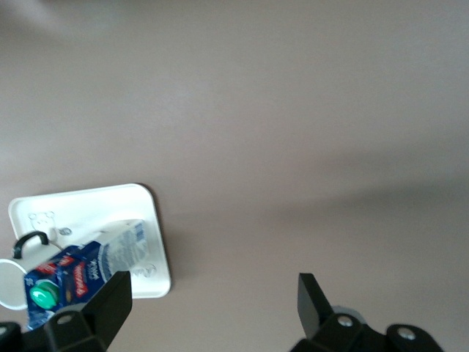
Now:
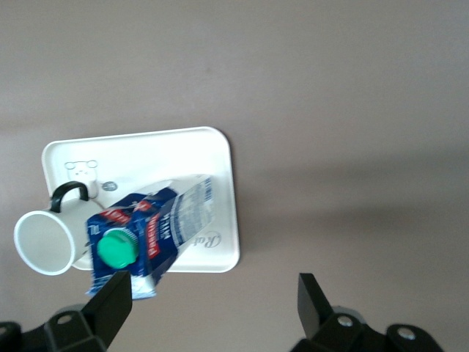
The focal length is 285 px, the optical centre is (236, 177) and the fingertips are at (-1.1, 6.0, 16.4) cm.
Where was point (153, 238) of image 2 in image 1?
[81, 281]
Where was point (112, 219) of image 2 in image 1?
[46, 272]
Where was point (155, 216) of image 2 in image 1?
[79, 266]
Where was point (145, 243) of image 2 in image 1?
[64, 290]
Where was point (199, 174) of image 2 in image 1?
[131, 220]
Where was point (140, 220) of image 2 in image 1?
[60, 274]
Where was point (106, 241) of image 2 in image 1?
[36, 291]
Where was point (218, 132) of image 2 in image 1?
[142, 187]
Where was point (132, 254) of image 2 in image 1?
[53, 299]
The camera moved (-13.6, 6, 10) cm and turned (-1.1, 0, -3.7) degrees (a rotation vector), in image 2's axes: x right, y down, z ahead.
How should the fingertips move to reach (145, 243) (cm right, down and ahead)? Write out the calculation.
In image 1: (64, 290)
Lens distortion: small
Corrected for the turn = (64, 290) rotated by (1.1, 0, 3.7) degrees = (58, 273)
Parallax in x = 58 - 145 = -87 px
Pixels from centre = 58 - 236 = -178 px
Depth = (focal length * move right - pixels from centre * move ahead) / parallax = (285 * (-13.6) - (-178) * 10) / (-87) = (-3876 - (-1780)) / (-87) = -2096 / (-87) = 24.1 cm
Right of the camera = (x - centre x) * depth / focal length = (145 - 236) * 24.1 / 285 = -7.7 cm
Down from the camera = (y - centre y) * depth / focal length = (243 - 177) * 24.1 / 285 = 5.6 cm
From the fingertips = (right, down, depth) - fingertips = (-7.7, 5.6, 24.1) - (-1.1, 6.0, 16.4) = (-6.6, -0.4, 7.7) cm
If I closed now, would that point be between the fingertips? no
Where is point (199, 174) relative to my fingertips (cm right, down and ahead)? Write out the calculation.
In image 1: (131, 220)
Lens distortion: small
Corrected for the turn = (131, 220) rotated by (1.1, 0, 3.7) degrees = (129, 208)
Parallax in x = 129 - 199 = -70 px
Pixels from centre = 129 - 236 = -107 px
Depth = (focal length * move right - pixels from centre * move ahead) / parallax = (285 * (-13.6) - (-107) * 10) / (-70) = (-3876 - (-1070)) / (-70) = -2806 / (-70) = 40.1 cm
Right of the camera = (x - centre x) * depth / focal length = (199 - 236) * 40.1 / 285 = -5.2 cm
Down from the camera = (y - centre y) * depth / focal length = (174 - 177) * 40.1 / 285 = -0.4 cm
From the fingertips = (right, down, depth) - fingertips = (-5.2, -0.4, 40.1) - (-1.1, 6.0, 16.4) = (-4.1, -6.4, 23.7) cm
If I closed now, would that point be between the fingertips? no
